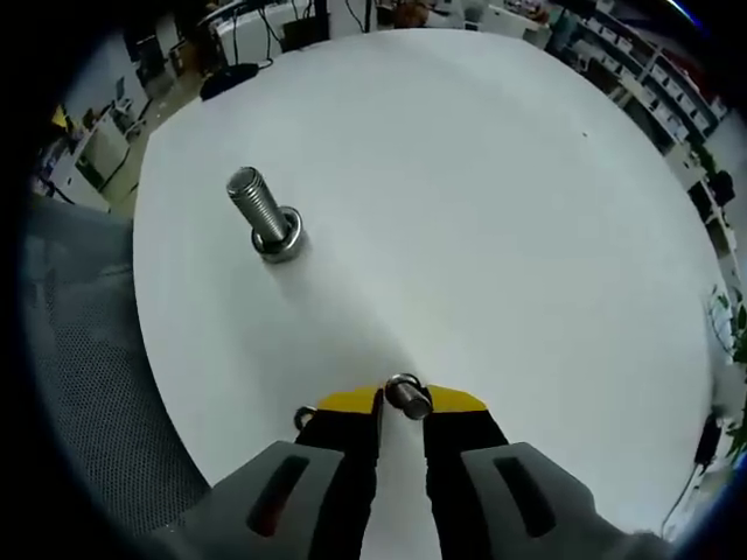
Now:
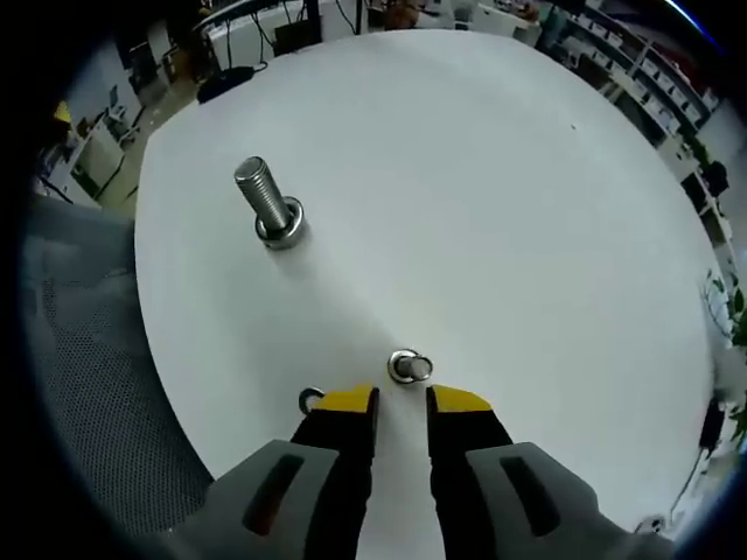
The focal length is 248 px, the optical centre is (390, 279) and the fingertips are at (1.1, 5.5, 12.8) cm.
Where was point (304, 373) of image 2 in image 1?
[301, 385]
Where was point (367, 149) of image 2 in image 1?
[370, 154]
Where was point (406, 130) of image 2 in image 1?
[413, 133]
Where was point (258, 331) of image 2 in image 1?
[256, 343]
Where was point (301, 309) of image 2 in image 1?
[300, 323]
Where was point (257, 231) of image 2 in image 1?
[254, 243]
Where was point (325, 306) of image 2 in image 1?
[324, 319]
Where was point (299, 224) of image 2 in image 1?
[298, 236]
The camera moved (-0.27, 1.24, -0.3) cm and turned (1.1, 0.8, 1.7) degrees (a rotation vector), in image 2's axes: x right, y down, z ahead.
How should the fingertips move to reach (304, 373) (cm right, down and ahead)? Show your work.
Same point in image 1: (301, 385)
Lens distortion: too large to triangulate
Estimated depth ≈ 13.6 cm
Right of the camera ≈ -5.3 cm
Down from the camera ≈ 5.8 cm
Offset = (right, down, depth) - fingertips = (-5.3, 5.8, 13.6) - (1.1, 5.5, 12.8) = (-6.4, 0.3, 0.8) cm
Would the fingertips close on that exact spot? no
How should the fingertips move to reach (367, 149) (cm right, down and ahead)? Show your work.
Same point in image 1: (370, 154)
Lens distortion: too large to triangulate
Estimated depth ≈ 20.0 cm
Right of the camera ≈ -2.1 cm
Down from the camera ≈ -11.6 cm
Offset = (right, down, depth) - fingertips = (-2.1, -11.6, 20.0) - (1.1, 5.5, 12.8) = (-3.2, -17.1, 7.2) cm
Would the fingertips close on that exact spot? no
